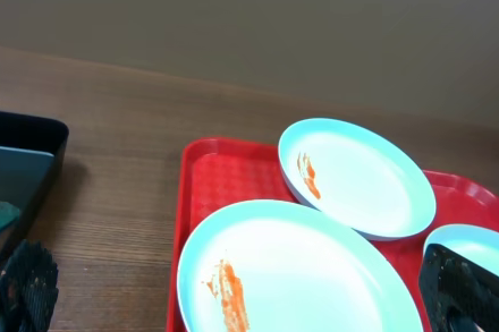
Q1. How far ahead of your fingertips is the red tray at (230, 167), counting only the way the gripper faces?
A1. Roughly 0.288 metres.

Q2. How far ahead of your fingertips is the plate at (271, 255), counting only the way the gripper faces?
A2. Roughly 0.169 metres.

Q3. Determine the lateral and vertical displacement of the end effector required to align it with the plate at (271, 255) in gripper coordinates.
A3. Right by 0.030 metres, down by 0.161 metres.

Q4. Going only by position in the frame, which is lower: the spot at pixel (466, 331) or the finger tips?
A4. The spot at pixel (466, 331).

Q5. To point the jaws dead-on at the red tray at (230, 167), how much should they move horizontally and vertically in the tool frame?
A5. Left by 0.008 metres, down by 0.143 metres.

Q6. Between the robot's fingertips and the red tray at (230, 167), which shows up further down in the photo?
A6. The robot's fingertips.

